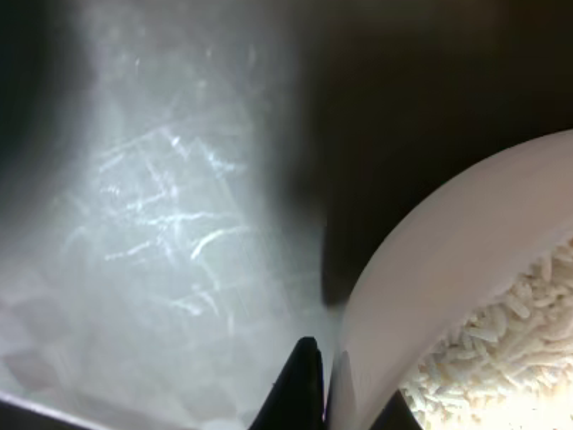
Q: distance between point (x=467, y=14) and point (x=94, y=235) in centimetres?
approx. 8.9 centimeters

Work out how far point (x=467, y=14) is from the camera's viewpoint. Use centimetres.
approx. 7.9 centimeters

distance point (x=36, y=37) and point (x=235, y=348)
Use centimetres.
approx. 7.9 centimeters

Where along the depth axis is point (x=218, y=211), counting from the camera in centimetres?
approx. 10.0 centimeters

